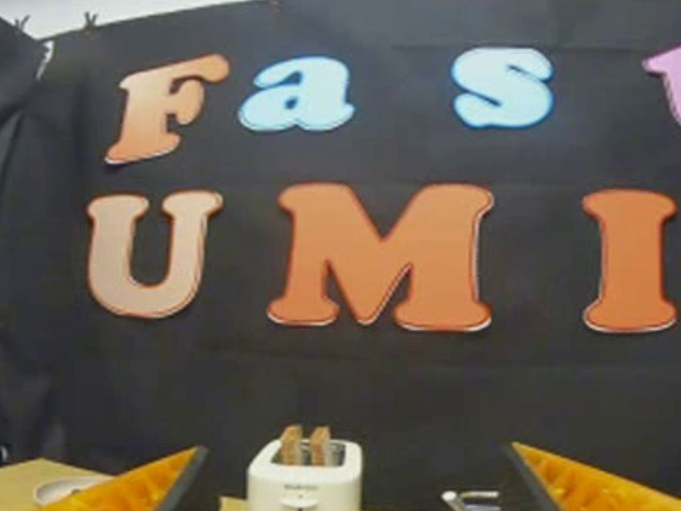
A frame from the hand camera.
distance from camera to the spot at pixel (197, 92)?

1.130 m

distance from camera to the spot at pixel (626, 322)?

0.889 m

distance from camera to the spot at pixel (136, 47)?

1.194 m

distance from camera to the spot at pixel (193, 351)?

1.029 m

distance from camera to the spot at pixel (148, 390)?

1.036 m

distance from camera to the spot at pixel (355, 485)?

0.626 m

